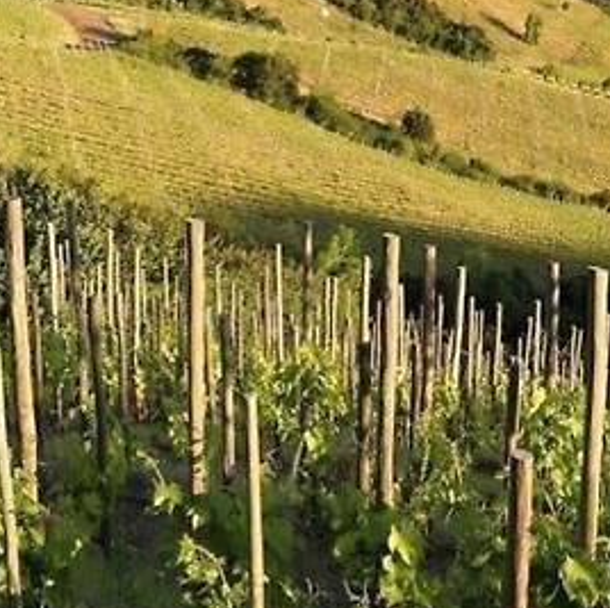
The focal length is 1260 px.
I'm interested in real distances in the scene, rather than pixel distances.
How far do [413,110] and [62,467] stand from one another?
1545 inches

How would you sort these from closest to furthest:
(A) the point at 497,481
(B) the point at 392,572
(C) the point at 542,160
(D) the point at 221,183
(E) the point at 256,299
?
(B) the point at 392,572, (A) the point at 497,481, (E) the point at 256,299, (D) the point at 221,183, (C) the point at 542,160

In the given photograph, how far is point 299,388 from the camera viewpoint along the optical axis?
14.9 m

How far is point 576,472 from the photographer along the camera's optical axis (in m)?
11.0

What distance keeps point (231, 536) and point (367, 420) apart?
3.91ft

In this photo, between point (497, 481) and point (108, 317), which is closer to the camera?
point (497, 481)

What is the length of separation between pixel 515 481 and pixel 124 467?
639 cm

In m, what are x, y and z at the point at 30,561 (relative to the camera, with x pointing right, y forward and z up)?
(-1.46, 6.75, -1.36)

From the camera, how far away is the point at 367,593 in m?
7.22

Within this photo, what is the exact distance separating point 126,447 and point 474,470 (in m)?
5.34

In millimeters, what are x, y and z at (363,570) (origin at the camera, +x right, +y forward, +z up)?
(322, 7352, -1503)

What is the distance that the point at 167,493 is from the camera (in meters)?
6.80

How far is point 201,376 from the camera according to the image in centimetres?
723

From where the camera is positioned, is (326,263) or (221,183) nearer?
(326,263)

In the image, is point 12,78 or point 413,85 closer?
point 12,78

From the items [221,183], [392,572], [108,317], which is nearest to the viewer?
[392,572]

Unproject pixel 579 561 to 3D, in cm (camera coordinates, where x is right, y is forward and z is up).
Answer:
(134, 643, -126)

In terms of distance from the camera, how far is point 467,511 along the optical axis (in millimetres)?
8442

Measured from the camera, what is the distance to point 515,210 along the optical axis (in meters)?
42.4

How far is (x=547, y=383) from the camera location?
12386 mm

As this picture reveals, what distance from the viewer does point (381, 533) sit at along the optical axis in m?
7.03

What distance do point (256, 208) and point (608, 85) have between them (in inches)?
1315

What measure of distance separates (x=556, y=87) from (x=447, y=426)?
41.3 m
